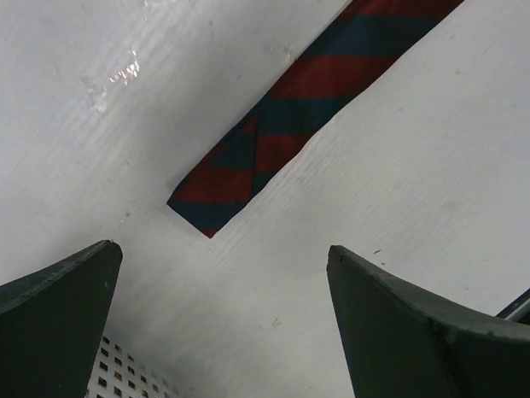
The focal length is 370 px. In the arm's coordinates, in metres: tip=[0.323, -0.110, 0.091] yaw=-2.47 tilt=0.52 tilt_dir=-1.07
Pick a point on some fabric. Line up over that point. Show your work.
Fabric: pixel (378, 27)
Spot straight below the gripper: (214, 189)
Error right in the image ≈ 0.089 m
Error up in the image ≈ 0.089 m
Image right, in the arm's axes = (cos(yaw), sin(yaw)) = (cos(-2.47), sin(-2.47)) = (-0.783, -0.622)
Image up, in the arm's axes = (-sin(yaw), cos(yaw)) = (0.622, -0.783)
Move = error right × image right + error up × image up = 0.089 × (-0.783, -0.622) + 0.089 × (0.622, -0.783) = (-0.014, -0.125) m
New position = tip + move = (0.323, -0.110) + (-0.014, -0.125) = (0.309, -0.235) m
Length of the move = √((-0.014)² + (-0.125)²) = 0.126 m
Lined up already (within 0.02 m)? 0.126 ≥ 0.02, so no
